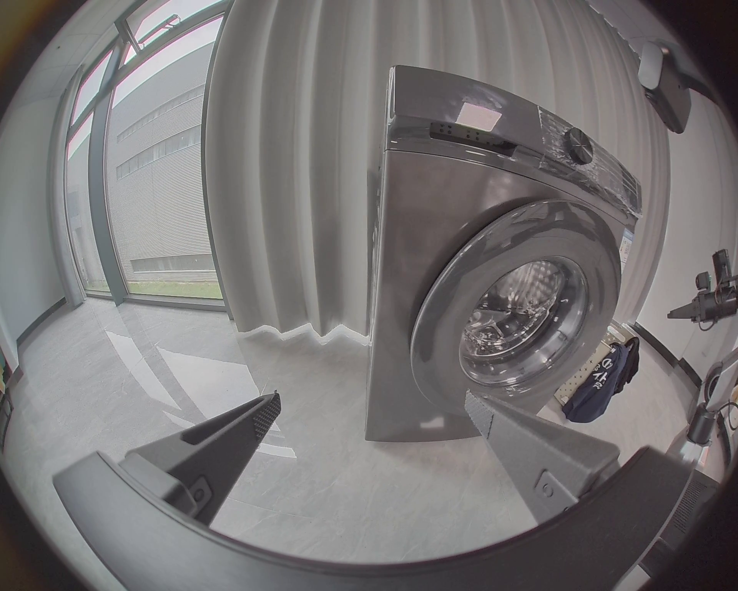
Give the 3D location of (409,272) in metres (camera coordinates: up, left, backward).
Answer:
(0.033, -0.059, -0.283)

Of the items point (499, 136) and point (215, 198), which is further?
point (215, 198)

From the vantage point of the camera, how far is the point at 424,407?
43.4 cm

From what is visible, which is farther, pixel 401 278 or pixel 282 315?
pixel 282 315

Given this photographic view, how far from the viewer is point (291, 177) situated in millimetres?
683

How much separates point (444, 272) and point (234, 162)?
0.887 meters

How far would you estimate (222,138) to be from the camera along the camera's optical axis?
0.549 metres

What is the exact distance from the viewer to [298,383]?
0.733 metres

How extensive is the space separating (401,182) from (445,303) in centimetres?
17.0

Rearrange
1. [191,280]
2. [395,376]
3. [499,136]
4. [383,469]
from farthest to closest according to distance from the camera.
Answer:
[191,280] → [383,469] → [395,376] → [499,136]

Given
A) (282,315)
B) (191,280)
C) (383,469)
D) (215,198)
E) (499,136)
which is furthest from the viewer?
(191,280)

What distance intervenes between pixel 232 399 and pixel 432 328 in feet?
2.554

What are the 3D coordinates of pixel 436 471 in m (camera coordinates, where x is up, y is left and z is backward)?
(-0.521, -0.200, -0.451)

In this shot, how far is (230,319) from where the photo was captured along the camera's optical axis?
1.065 metres

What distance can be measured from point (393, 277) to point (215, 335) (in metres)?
1.122

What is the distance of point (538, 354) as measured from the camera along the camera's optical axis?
1.265 feet

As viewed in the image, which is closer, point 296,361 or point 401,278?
point 401,278

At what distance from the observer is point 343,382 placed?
756 millimetres

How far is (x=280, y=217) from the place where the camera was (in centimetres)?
74.1

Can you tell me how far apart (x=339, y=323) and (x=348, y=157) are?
736 millimetres

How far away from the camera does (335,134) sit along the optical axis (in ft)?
2.012

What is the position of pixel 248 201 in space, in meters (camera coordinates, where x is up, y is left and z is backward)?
(0.380, 0.488, -0.696)

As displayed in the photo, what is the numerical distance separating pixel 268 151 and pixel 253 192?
17.0 cm
